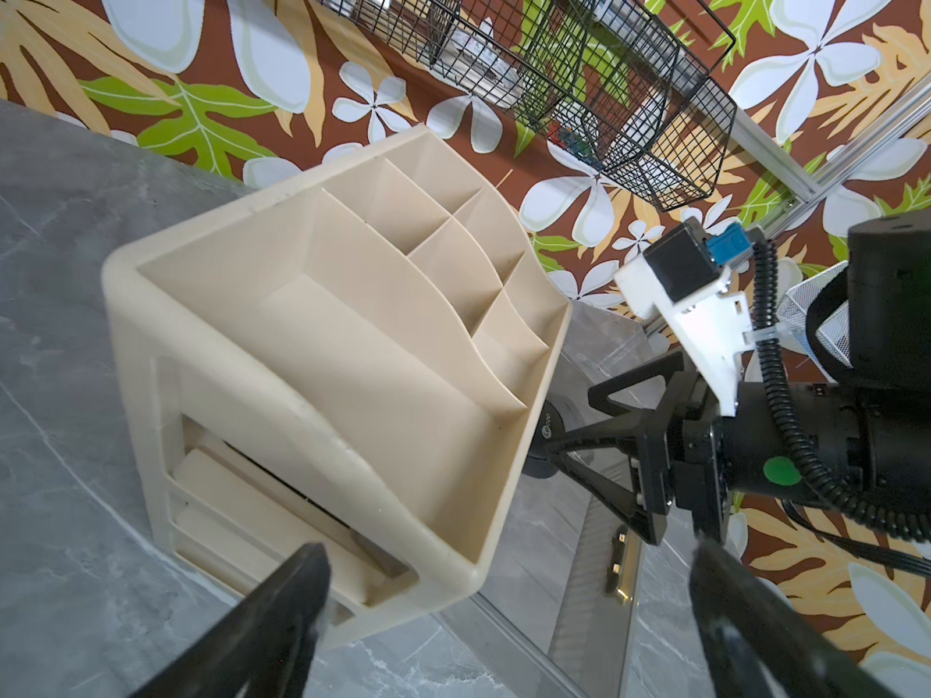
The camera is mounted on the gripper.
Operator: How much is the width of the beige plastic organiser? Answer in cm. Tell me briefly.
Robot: Looks like 17.2 cm.
